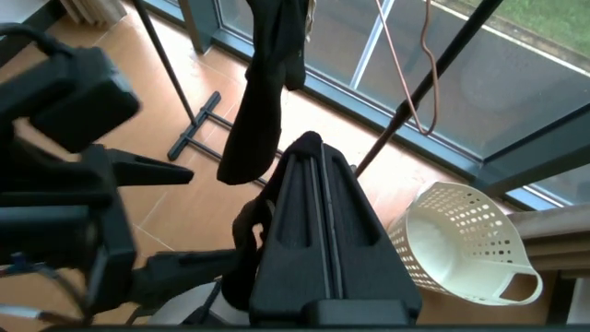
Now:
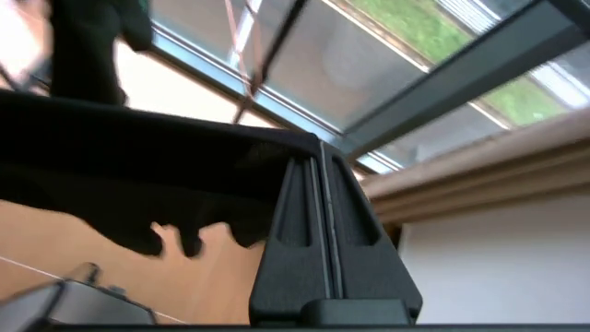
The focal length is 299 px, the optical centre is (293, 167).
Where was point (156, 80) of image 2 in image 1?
[294, 111]
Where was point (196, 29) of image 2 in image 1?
[330, 62]
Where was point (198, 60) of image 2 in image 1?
[332, 90]
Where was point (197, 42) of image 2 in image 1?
[330, 74]
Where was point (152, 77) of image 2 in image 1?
[291, 108]
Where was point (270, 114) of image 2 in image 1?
[400, 140]
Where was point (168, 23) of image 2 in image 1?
[305, 60]
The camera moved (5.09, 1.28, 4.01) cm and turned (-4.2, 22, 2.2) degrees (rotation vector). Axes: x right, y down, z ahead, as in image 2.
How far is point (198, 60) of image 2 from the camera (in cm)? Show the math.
In image 1: (332, 90)
Lens distortion: small
With the camera's turn undone = (332, 90) rotated by (4.2, -22, -2.2) degrees = (211, 64)
Shift in x = 211 - 198 = 13 px
Pixels from centre = 211 - 293 = -82 px
Depth = (focal length * move right - pixels from centre * move ahead) / shift = (299 * 5.09 - (-82) * 4.01) / 13 = (1521.91 - (-328.82)) / 13 = 1850.73 / 13 = 142.4 cm
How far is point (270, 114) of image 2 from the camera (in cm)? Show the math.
In image 1: (400, 140)
Lens distortion: small
With the camera's turn undone = (400, 140) rotated by (4.2, -22, -2.2) degrees = (280, 118)
Shift in x = 280 - 270 = 10 px
Pixels from centre = 280 - 293 = -13 px
Depth = (focal length * move right - pixels from centre * move ahead) / shift = (299 * 5.09 - (-13) * 4.01) / 10 = (1521.91 - (-52.13)) / 10 = 1574.04 / 10 = 157.4 cm
